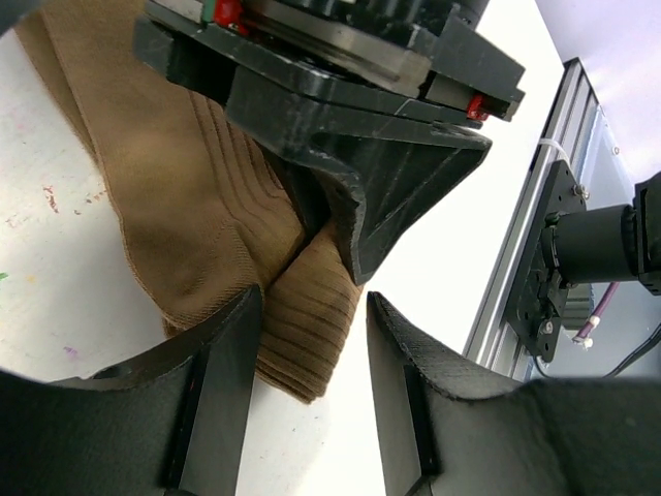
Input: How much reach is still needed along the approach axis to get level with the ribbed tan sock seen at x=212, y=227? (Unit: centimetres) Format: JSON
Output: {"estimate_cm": 2.6}
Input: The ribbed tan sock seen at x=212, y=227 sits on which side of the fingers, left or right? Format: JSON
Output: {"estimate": "left"}
